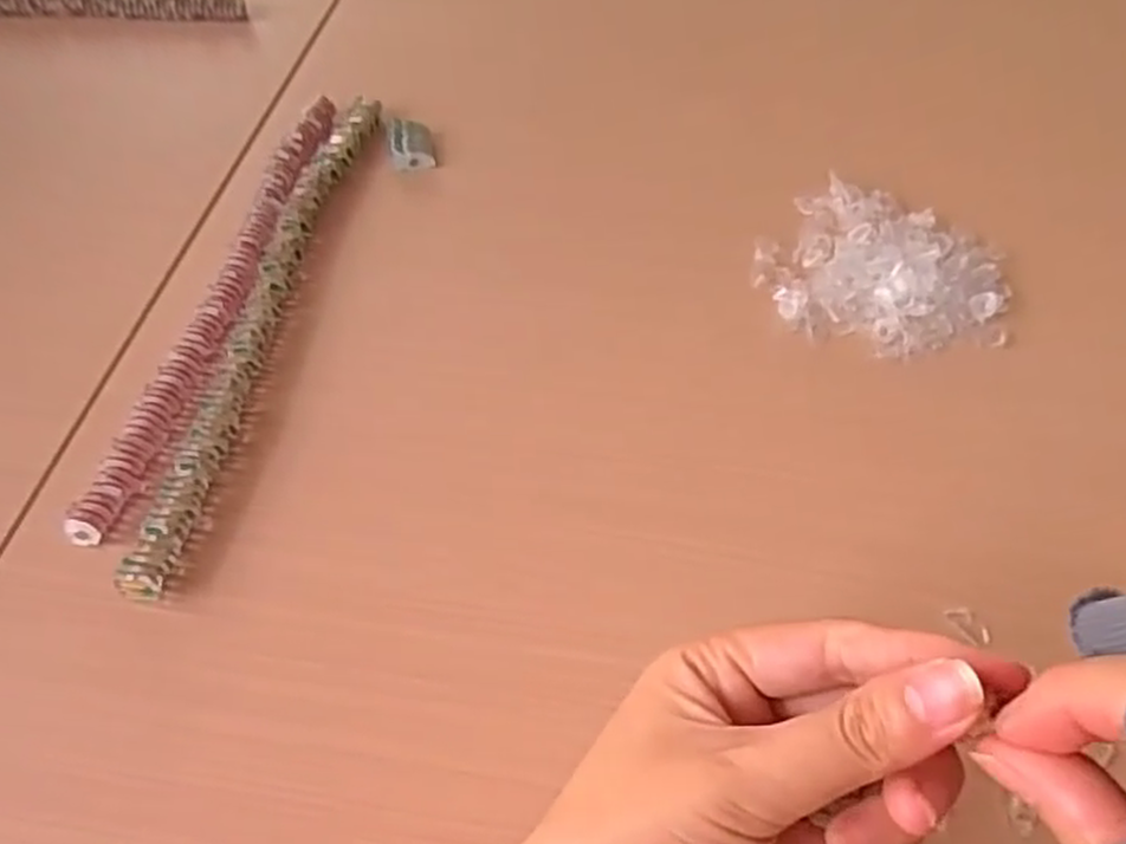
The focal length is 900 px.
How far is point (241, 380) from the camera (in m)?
0.386
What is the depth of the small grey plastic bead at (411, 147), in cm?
46.9
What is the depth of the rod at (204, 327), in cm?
39.8
